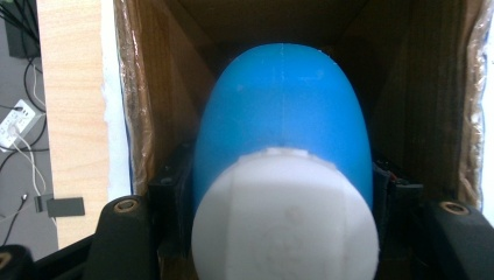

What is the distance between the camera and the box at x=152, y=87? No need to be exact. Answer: 7 centimeters.
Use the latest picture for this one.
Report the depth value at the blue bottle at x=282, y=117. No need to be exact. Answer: 6 centimeters.
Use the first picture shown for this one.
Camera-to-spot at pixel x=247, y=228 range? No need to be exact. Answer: 6 centimeters.
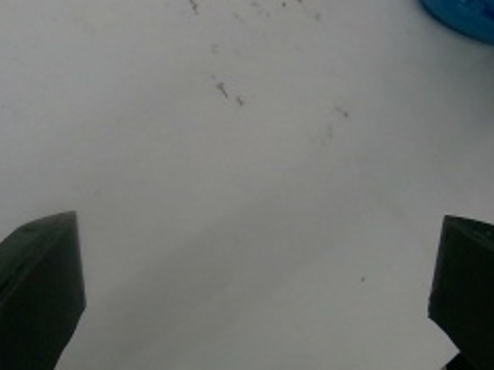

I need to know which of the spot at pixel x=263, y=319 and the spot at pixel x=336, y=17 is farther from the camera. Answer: The spot at pixel x=336, y=17.
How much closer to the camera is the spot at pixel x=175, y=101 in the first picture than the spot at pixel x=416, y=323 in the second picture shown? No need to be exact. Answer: 12 centimeters.
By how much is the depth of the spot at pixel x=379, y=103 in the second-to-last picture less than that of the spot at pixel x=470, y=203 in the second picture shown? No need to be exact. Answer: 11 centimeters.
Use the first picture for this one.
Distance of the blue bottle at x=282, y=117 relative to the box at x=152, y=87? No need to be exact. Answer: 4 centimeters.
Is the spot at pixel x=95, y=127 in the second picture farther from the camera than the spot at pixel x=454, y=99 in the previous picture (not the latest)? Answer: Yes.
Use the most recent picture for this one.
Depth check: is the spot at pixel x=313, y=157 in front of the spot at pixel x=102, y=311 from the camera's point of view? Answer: No.
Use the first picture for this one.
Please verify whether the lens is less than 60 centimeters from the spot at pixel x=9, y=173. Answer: No.
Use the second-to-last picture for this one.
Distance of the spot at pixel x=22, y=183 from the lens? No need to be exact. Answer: 103 centimeters.
